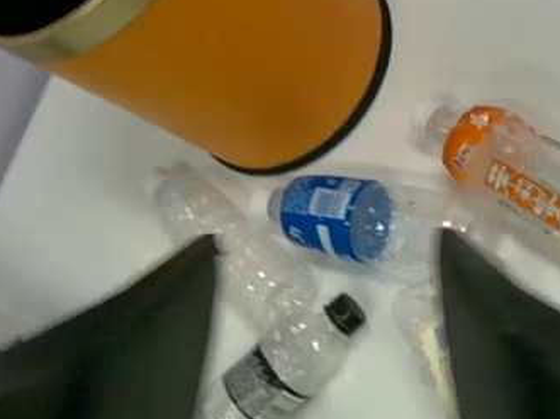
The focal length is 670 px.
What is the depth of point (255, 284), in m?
0.57
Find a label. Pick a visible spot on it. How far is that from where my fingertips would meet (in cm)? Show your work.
Where the fingertips would meet: pixel (327, 244), depth ~ 14.9 cm
Label: pixel (255, 389), depth ~ 49.5 cm
Forward = object depth - fingertip depth = 49.5 - 14.9 = 34.6 cm
Right of the fingertips ~ -6.6 cm
Down from the fingertips ~ 15.2 cm
Total distance = sqrt(forward**2 + right**2 + down**2) = sqrt(34.6**2 + (-6.6)**2 + 15.2**2) = 38.4 cm
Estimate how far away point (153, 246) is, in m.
0.66
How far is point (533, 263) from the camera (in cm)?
48.2
